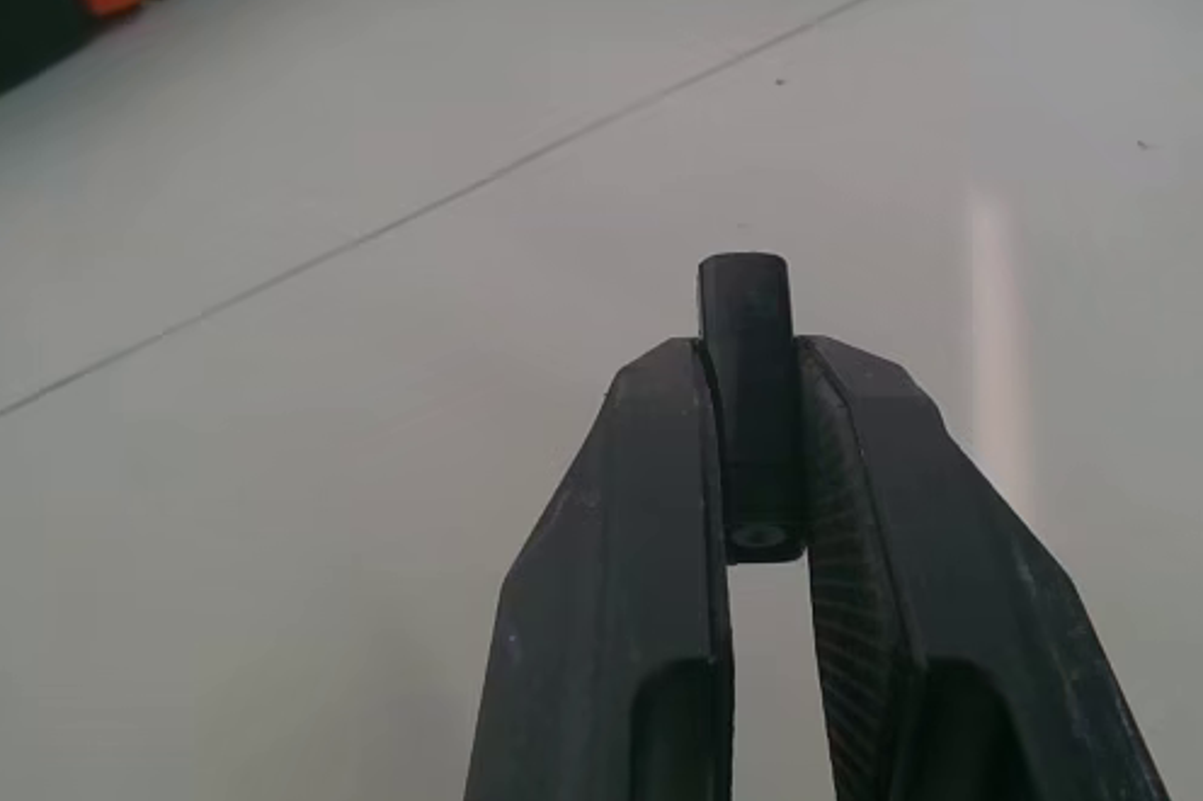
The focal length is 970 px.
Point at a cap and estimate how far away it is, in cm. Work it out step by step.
Location: (753, 377)
Edge pixels: (736, 252), (775, 560)
Span in pixels = sqrt((775 - 736)**2 + (560 - 252)**2) = 310 px
Physical span ~ 3.1 cm
Depth = focal length * physical span / span in pixels = 970 * 3.1 / 310 = 9.7 cm
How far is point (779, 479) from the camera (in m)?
0.087
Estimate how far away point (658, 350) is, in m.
0.094
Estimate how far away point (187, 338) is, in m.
0.247
